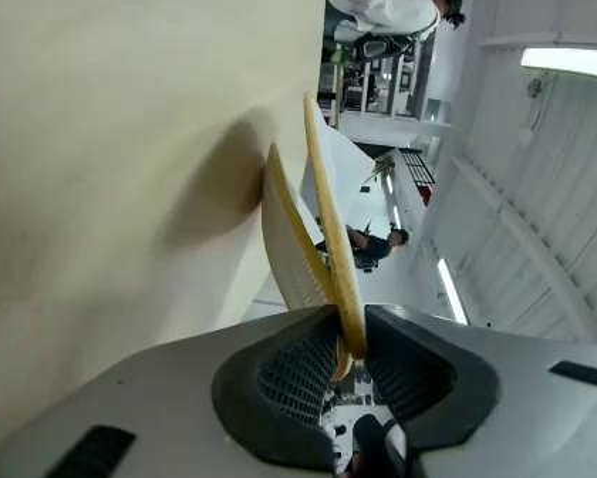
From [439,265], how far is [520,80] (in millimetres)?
2854

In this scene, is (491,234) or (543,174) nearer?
(543,174)

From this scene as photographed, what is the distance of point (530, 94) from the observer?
3.016 feet

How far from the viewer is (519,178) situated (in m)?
1.571

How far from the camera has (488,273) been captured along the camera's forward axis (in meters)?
2.197

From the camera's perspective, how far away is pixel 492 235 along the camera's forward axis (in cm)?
212.7

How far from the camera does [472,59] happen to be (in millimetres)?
1806

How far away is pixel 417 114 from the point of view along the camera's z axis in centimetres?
248.0

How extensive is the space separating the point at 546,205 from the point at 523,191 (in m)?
0.383

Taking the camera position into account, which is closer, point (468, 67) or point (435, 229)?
point (468, 67)

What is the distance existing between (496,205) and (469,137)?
5.137 ft

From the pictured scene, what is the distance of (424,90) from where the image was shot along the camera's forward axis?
2.109m

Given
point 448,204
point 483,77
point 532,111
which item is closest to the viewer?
point 532,111

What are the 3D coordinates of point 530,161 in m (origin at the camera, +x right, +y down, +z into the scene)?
(2.431, -0.742, 1.356)

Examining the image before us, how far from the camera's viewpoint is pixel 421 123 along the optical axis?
2.688 meters

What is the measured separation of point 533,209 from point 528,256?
519 millimetres

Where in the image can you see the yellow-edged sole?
(326, 211)

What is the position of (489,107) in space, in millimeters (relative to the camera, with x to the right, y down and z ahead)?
(2660, -1827, 1921)
